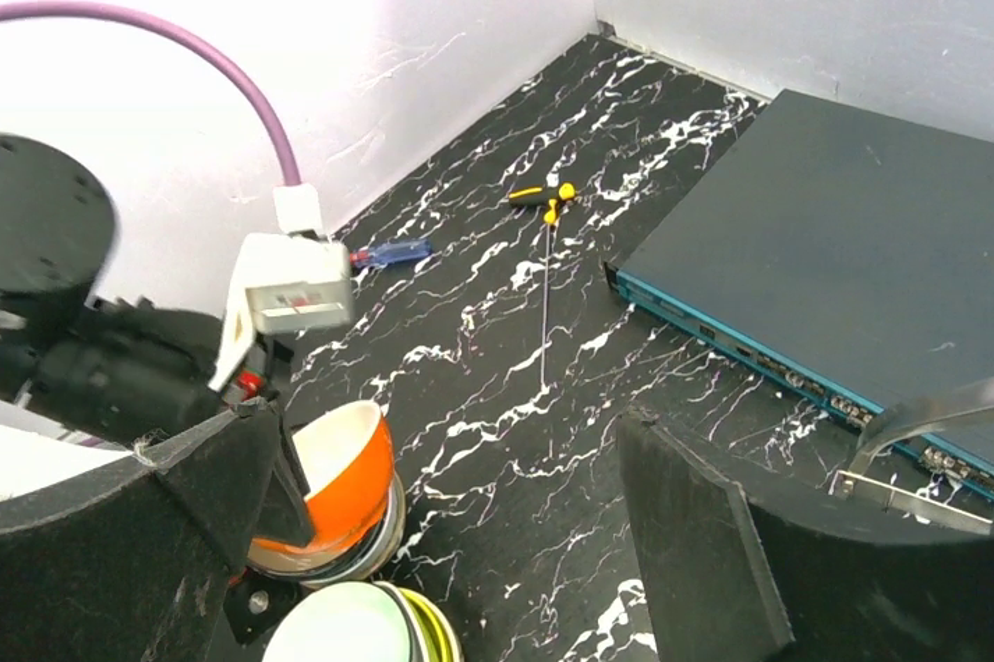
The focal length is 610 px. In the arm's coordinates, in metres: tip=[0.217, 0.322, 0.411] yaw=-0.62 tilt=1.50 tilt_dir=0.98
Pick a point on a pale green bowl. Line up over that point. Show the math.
Pale green bowl: at (333, 634)
Where the gripper would land: (627, 651)
Error right in the picture ≈ -0.183 m
Error up in the picture ≈ 0.005 m
Picture right, in the arm's axes = (cos(yaw), sin(yaw)) = (cos(-0.62), sin(-0.62)) = (0.814, -0.581)
Picture up, in the arm's axes = (-sin(yaw), cos(yaw)) = (0.581, 0.814)
Move = error right × picture right + error up × picture up = -0.183 × (0.814, -0.581) + 0.005 × (0.581, 0.814) = (-0.146, 0.110) m
New position = tip + move = (0.217, 0.322) + (-0.146, 0.110) = (0.071, 0.432) m
Length of the move = √((-0.146)² + 0.110²) = 0.183 m
Lined up before the move (within 0.02 m)? 0.183 ≥ 0.02, so no
